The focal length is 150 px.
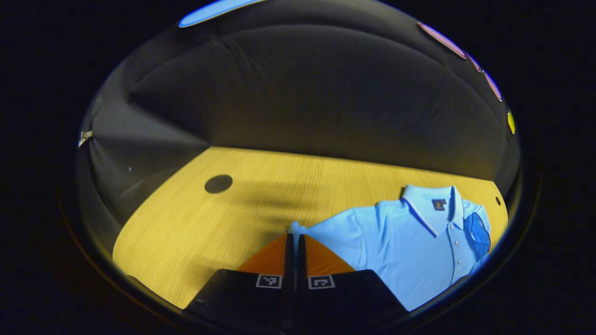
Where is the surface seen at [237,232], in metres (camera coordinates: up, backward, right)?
(-0.083, -0.152, -0.075)

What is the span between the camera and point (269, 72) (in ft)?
0.52

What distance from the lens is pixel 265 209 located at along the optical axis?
0.618 feet

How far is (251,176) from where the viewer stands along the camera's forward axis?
0.803 feet

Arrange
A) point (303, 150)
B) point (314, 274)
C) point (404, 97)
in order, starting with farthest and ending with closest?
point (303, 150) > point (404, 97) > point (314, 274)

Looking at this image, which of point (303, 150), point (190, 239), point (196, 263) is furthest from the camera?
point (303, 150)

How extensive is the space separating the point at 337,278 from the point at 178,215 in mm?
223

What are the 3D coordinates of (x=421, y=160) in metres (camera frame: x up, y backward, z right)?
(0.024, -0.237, 0.248)

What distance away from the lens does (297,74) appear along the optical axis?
159 mm

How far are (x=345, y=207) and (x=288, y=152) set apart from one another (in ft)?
0.56

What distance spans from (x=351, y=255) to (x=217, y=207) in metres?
0.18

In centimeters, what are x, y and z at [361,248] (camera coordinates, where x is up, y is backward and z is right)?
(-10.0, -14.1, 6.9)

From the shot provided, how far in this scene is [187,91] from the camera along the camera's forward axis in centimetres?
18.0

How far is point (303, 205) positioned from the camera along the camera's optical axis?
196 millimetres

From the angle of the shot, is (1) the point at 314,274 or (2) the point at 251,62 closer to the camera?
(1) the point at 314,274

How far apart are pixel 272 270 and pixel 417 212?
22.1 centimetres

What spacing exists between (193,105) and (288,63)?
0.21 meters

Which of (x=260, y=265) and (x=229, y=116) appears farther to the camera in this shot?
(x=229, y=116)

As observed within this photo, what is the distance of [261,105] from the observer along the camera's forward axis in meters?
0.21

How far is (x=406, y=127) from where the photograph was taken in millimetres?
190

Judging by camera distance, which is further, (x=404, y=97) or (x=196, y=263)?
(x=404, y=97)

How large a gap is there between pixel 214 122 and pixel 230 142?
0.07 m

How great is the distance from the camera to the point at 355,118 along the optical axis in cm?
20.5
